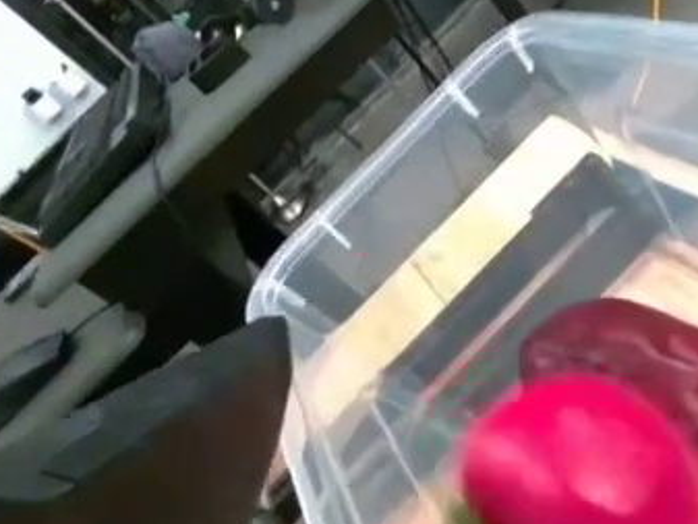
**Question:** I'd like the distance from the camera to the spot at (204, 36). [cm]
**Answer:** I'd say 83.1 centimetres.

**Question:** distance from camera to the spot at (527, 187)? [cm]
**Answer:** Depth: 33.8 centimetres.

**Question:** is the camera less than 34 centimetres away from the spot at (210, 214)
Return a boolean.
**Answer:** False

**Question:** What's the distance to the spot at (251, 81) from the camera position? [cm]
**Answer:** Maybe 65.1 centimetres.

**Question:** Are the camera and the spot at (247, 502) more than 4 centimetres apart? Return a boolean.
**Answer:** True

